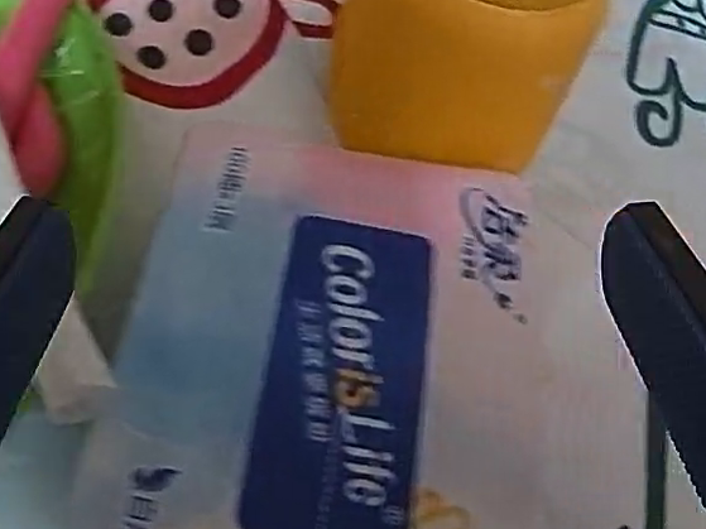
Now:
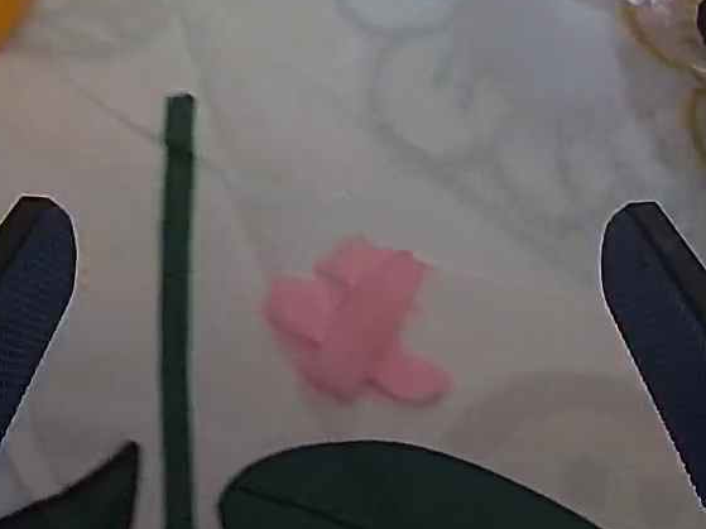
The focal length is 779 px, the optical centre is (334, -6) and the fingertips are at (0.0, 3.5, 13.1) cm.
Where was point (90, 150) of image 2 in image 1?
[585, 287]
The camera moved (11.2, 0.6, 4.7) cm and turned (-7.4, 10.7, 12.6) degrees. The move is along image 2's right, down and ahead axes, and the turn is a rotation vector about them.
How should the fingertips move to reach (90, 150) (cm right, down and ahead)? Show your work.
In image 1: (585, 287)
Lens distortion: too large to triangulate
Depth: about 19.0 cm
Right of the camera: about -6.3 cm
Down from the camera: about 4.0 cm
From the fingertips = (right, down, depth) - fingertips = (-6.3, 4.0, 19.0) - (0.0, 3.5, 13.1) = (-6.3, 0.5, 5.9) cm
Would closing now pinch that exact spot? no
